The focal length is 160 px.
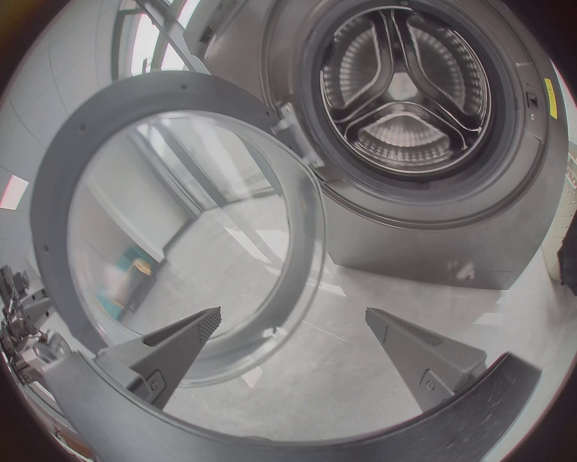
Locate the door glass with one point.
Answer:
(180,240)

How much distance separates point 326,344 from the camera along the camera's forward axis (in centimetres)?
40.2

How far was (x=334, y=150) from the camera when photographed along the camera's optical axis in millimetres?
254

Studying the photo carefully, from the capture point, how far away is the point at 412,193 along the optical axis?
22.6 centimetres

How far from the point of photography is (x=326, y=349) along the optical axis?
39.0 cm

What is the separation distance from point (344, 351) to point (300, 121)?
21.79 inches

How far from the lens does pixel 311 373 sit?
0.35 m

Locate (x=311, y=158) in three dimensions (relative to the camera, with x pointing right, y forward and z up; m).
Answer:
(0.042, 0.270, 0.132)

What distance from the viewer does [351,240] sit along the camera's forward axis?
413 mm

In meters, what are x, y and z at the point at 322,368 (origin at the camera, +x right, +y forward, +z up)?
(0.095, 0.354, -0.392)

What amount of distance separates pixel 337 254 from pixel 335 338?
26.8 centimetres

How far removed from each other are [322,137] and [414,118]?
1.105 ft

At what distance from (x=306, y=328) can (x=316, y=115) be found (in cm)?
57.7

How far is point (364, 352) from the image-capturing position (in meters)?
0.33

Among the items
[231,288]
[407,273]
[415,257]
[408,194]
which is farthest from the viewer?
[231,288]

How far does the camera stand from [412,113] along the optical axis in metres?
0.29

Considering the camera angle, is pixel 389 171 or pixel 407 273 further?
pixel 407 273

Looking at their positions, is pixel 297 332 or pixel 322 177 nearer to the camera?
pixel 322 177
